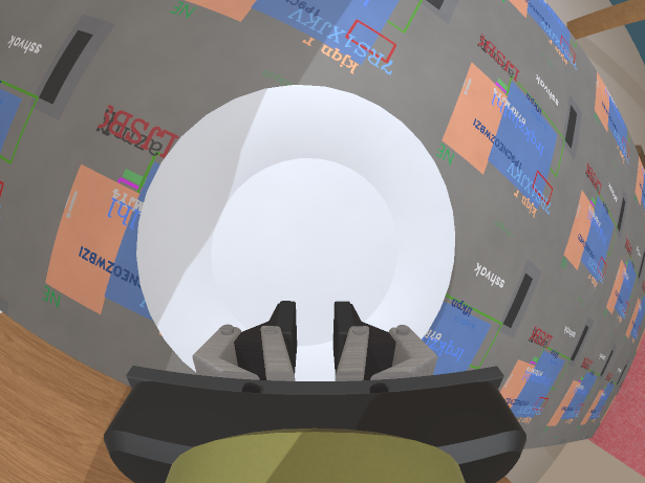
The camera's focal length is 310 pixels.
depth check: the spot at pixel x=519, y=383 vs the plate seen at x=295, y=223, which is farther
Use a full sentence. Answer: Of the spot at pixel x=519, y=383 and the plate seen at x=295, y=223, the camera is farther from the spot at pixel x=519, y=383.
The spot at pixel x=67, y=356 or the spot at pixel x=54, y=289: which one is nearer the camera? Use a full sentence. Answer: Measured from the camera, the closer of the spot at pixel x=67, y=356 and the spot at pixel x=54, y=289 is the spot at pixel x=54, y=289.
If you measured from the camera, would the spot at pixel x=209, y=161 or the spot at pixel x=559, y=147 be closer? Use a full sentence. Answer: Comparing the spot at pixel x=209, y=161 and the spot at pixel x=559, y=147, the smaller distance from the camera belongs to the spot at pixel x=209, y=161.
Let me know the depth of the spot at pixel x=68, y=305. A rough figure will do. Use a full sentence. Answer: Measured from the camera, the spot at pixel x=68, y=305 is 19 cm away.
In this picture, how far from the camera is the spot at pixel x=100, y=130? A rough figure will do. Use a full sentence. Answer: The spot at pixel x=100, y=130 lies at roughly 19 cm from the camera.
